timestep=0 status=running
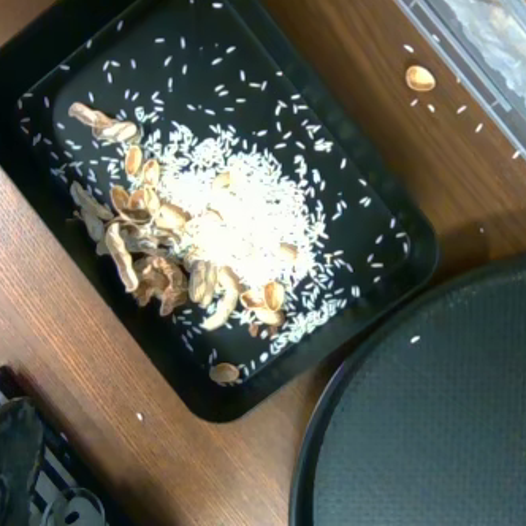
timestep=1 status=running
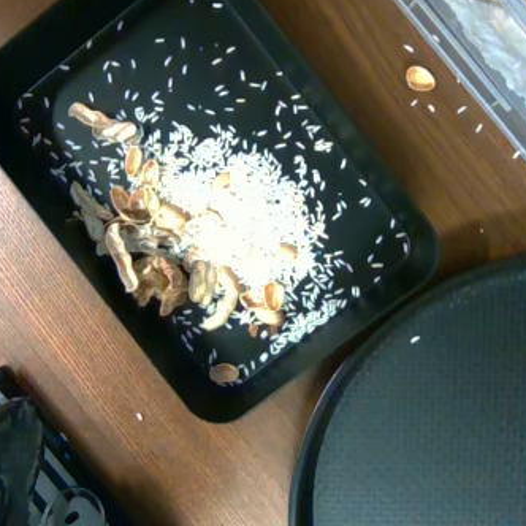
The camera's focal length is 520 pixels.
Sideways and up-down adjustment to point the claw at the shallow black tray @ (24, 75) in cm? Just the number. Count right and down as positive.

[-18.0, -2.2]

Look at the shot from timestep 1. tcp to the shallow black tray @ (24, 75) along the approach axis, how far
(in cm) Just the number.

28.3

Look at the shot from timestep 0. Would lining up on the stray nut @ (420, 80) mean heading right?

Yes.

